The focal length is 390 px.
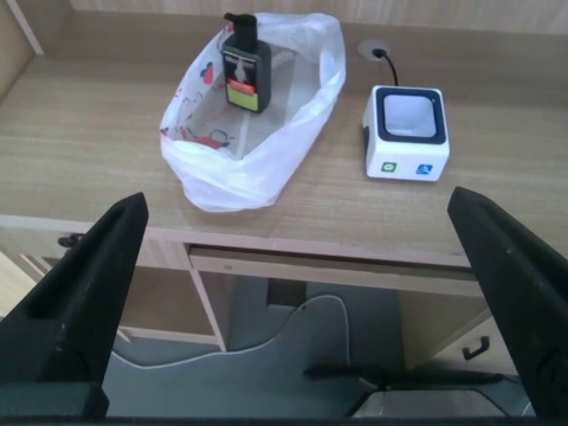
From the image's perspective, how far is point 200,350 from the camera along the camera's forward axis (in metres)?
1.097

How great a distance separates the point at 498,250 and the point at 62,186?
0.538 metres

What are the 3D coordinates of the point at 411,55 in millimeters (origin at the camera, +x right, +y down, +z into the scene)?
(219, -274, 710)

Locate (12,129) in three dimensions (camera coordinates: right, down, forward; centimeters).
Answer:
(-40.4, -12.4, 56.3)

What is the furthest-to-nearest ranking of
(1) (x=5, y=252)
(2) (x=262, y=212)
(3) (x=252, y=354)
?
(3) (x=252, y=354) > (1) (x=5, y=252) > (2) (x=262, y=212)

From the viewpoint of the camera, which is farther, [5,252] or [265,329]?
[265,329]

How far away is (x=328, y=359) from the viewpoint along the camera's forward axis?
1103 millimetres

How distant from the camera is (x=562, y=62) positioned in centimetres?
71.6

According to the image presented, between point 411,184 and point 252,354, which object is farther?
point 252,354

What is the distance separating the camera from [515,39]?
0.749 meters

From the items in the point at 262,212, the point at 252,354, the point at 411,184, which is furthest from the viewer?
the point at 252,354

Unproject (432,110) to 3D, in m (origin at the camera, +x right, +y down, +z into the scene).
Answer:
(0.192, -0.133, 0.532)

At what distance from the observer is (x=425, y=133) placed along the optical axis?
51.5 centimetres

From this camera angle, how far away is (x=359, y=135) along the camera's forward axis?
0.590m

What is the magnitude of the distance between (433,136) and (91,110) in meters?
0.494

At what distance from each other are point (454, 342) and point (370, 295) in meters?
0.408

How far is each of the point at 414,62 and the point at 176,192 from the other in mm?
469

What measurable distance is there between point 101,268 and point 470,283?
1.869 ft

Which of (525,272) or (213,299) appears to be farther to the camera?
(213,299)

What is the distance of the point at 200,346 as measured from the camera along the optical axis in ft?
3.619

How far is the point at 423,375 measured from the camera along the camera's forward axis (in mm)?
1068

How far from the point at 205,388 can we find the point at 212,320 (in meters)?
0.301

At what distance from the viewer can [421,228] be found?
50.1 cm
